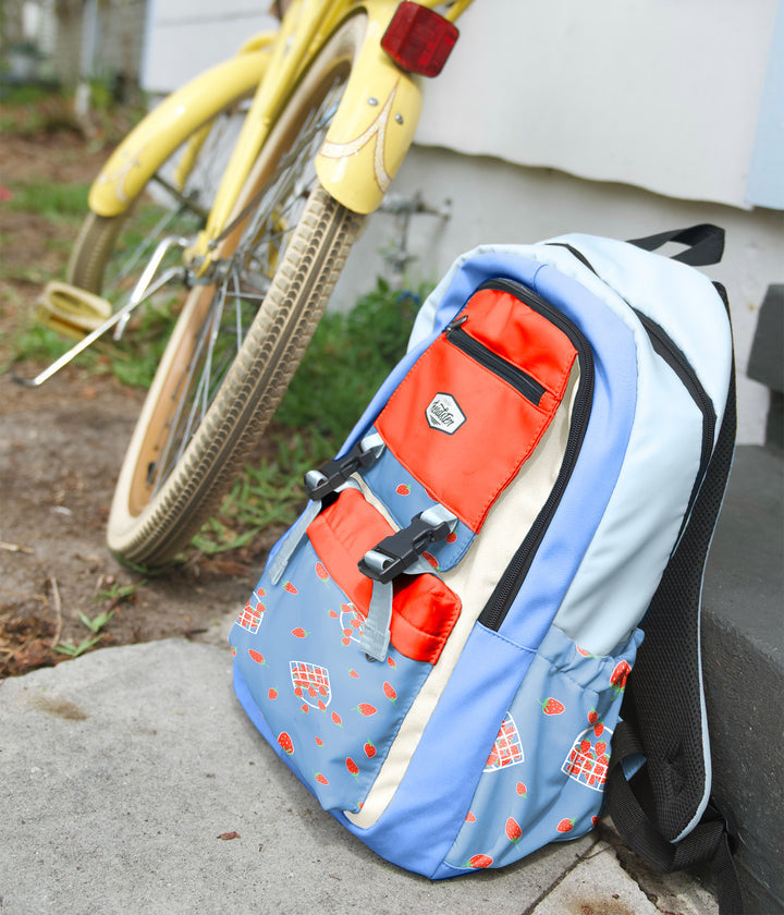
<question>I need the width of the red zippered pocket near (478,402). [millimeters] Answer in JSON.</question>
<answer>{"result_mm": 100}</answer>
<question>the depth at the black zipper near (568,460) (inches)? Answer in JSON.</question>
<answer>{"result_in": 32.3}</answer>
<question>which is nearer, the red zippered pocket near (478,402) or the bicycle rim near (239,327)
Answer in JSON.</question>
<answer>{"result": "red zippered pocket"}</answer>
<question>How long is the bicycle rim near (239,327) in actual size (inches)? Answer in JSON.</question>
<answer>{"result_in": 20.8}</answer>
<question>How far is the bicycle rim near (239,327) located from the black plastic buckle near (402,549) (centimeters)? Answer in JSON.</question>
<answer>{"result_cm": 38.1}</answer>
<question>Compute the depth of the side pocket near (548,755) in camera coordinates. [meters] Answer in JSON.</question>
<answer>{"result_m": 0.822}</answer>
